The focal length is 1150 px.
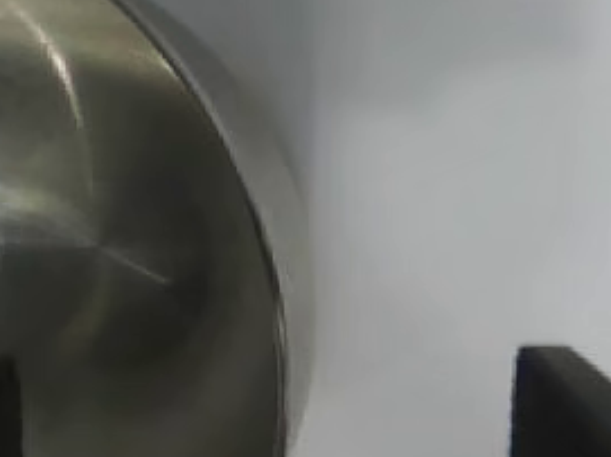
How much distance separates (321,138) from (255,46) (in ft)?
0.10

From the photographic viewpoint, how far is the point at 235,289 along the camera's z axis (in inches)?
12.23

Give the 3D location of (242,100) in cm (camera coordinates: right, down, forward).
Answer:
(-1.6, -3.3, 29.4)

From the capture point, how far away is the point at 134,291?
323 millimetres

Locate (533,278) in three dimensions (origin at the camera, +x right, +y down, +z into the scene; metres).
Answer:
(0.057, 0.012, 0.298)

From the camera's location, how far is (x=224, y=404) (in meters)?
0.31

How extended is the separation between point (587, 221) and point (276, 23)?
0.10 metres

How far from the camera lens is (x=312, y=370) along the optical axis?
31.5 centimetres

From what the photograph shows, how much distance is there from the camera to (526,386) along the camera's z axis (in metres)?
0.12

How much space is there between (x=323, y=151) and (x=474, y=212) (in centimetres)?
4.3

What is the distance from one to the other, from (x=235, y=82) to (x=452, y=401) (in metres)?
0.10

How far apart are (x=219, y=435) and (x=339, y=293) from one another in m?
0.05

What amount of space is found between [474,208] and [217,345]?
7.7cm

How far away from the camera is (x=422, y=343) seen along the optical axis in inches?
12.15

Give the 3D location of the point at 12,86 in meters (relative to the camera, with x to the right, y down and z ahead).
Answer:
(-0.083, -0.040, 0.321)

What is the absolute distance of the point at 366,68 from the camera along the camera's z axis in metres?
0.30

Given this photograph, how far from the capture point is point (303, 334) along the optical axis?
0.28m

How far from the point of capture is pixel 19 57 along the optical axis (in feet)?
1.04
